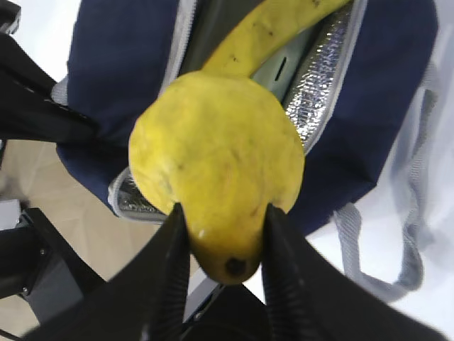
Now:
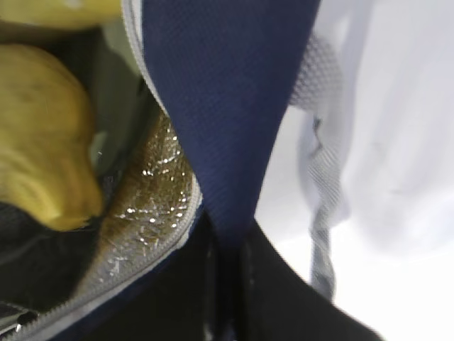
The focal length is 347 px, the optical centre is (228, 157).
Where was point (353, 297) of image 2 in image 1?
[425, 281]
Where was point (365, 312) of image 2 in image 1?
[434, 297]
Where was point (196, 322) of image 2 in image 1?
on the gripper
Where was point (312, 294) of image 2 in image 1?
on the gripper
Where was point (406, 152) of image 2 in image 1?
out of view
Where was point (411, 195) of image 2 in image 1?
out of view
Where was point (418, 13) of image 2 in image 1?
out of view
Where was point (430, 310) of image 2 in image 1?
out of view
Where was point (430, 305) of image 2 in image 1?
out of view
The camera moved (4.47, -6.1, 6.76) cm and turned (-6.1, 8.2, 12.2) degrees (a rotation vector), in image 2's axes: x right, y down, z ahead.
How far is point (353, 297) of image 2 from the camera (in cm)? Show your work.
Same point in image 1: (425, 281)
Lens distortion: small
Without the rotation = (425, 281) rotated by (6.1, -8.2, -12.2) degrees = (376, 199)
Parallax in y = 199 − 297 = -98 px
Pixels from centre = 199 − 157 = 42 px
Depth = (focal length × move down − pixels from centre × move ahead) / parallax = (347 × (-6.1) − 42 × 6.76) / (-98) = (-2116.7 − 283.92) / (-98) = -2400.62 / (-98) = 24.5 cm
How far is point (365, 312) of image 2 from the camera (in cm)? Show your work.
Same point in image 1: (434, 297)
Lens distortion: small
Without the rotation = (434, 297) rotated by (6.1, -8.2, -12.2) degrees = (385, 211)
Parallax in y = 211 − 312 = -101 px
Pixels from centre = 211 − 157 = 54 px
Depth = (focal length × move down − pixels from centre × move ahead) / parallax = (347 × (-6.1) − 54 × 6.76) / (-101) = (-2116.7 − 365.04) / (-101) = -2481.74 / (-101) = 24.6 cm
